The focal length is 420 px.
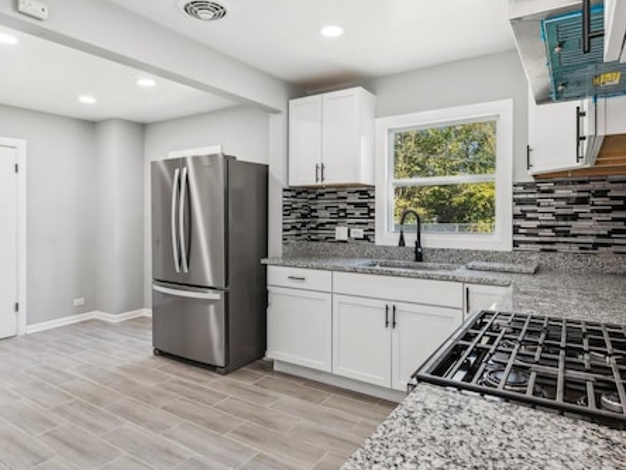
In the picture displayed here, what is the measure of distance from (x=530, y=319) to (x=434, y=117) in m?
2.24

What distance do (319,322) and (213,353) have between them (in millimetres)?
933

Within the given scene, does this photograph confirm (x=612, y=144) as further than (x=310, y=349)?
No

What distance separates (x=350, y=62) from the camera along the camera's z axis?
3.20 m

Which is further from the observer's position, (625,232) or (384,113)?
(384,113)

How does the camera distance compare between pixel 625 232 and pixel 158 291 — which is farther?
pixel 158 291

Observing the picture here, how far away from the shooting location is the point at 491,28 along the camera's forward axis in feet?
8.58

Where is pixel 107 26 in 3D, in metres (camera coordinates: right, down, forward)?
(-1.12, -1.14, 2.20)

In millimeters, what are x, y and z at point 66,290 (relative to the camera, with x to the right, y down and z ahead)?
(-2930, 648, 4897)

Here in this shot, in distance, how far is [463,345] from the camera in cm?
112

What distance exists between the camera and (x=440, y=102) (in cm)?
326

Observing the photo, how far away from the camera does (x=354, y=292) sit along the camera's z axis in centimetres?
298

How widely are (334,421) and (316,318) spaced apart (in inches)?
30.1

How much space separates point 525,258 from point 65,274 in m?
4.82

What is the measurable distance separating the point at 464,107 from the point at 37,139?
4.45 meters

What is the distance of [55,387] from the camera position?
3092mm

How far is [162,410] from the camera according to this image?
2.76 metres

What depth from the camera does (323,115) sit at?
3491 mm

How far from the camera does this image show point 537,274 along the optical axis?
8.81 ft

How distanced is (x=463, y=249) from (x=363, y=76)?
1639 millimetres

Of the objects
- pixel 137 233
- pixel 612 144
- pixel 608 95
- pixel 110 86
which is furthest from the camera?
pixel 137 233

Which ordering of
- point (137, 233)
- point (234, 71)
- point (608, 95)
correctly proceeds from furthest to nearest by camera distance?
1. point (137, 233)
2. point (234, 71)
3. point (608, 95)

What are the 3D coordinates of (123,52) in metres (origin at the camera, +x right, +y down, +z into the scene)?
(-1.08, -1.04, 2.30)
